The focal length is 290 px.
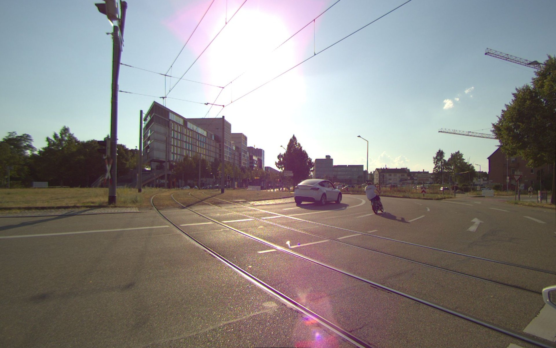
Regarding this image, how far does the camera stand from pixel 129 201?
1443 centimetres

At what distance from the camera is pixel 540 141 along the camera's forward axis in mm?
22201

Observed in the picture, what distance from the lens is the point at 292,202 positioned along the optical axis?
699 inches

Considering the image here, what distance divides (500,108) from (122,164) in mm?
71608

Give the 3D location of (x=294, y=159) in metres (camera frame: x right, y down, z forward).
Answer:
(3.88, -4.25, 75.62)

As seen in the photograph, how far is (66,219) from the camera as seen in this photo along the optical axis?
30.6 feet

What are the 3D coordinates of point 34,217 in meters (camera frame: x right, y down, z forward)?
(-8.41, 1.35, 9.78)

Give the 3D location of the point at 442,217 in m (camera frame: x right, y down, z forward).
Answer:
(7.09, 1.71, 12.43)

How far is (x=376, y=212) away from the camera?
534 inches

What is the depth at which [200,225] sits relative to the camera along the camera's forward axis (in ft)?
29.3

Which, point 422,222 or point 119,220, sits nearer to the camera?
point 119,220

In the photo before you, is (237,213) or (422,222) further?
(237,213)

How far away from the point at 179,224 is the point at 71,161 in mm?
64992

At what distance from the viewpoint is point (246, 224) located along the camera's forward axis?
896 cm

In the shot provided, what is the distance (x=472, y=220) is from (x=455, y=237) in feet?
14.8

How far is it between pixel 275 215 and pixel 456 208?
11.7 metres

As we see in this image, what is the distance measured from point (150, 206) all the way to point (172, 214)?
301 cm

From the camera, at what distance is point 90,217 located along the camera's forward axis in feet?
32.3

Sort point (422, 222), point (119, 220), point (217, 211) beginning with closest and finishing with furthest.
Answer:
point (119, 220), point (422, 222), point (217, 211)

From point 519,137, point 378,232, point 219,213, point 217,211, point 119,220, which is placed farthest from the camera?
point 519,137

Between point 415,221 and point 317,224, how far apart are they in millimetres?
4109

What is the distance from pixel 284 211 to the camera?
12930mm
